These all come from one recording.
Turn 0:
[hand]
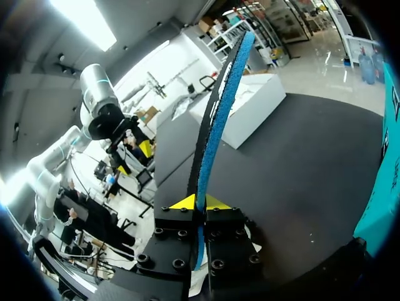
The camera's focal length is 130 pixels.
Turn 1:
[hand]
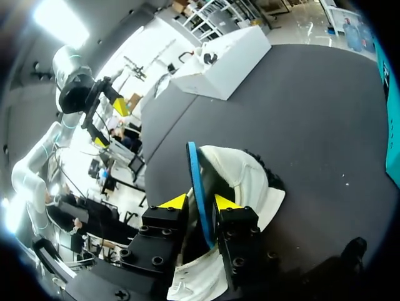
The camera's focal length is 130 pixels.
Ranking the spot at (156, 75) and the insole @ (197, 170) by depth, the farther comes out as the spot at (156, 75).
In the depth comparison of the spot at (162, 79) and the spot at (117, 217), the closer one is the spot at (162, 79).
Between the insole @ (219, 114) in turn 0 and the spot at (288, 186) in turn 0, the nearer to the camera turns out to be the insole @ (219, 114) in turn 0.
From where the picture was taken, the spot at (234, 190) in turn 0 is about 30.7 centimetres away.
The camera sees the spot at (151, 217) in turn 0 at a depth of 174.1 centimetres.
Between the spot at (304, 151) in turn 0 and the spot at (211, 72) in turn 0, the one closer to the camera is the spot at (304, 151) in turn 0.
